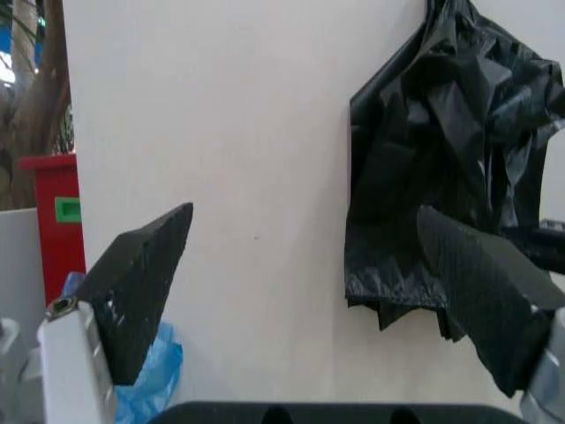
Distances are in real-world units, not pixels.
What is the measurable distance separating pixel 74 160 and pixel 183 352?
413 millimetres

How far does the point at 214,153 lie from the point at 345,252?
27.5 centimetres

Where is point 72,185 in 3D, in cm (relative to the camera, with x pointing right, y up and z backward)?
(-49.6, 5.5, -67.6)

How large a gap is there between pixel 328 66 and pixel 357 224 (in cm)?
21.3

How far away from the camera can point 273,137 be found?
528mm

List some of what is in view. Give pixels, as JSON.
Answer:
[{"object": "black bags", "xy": [441, 158]}]

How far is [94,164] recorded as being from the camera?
1.855ft

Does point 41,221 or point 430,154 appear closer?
point 430,154

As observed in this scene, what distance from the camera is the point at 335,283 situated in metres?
0.561

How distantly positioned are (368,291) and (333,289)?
11.4 cm

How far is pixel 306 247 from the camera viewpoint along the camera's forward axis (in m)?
0.556

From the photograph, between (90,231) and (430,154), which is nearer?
(430,154)

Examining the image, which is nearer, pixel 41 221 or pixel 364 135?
pixel 364 135

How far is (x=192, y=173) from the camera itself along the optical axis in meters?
0.550

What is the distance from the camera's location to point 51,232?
2.317 ft

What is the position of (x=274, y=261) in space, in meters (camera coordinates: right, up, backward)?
(-0.012, -0.067, -0.565)

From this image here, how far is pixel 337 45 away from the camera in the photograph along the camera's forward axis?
1.625 ft

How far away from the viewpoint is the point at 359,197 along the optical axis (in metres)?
0.462
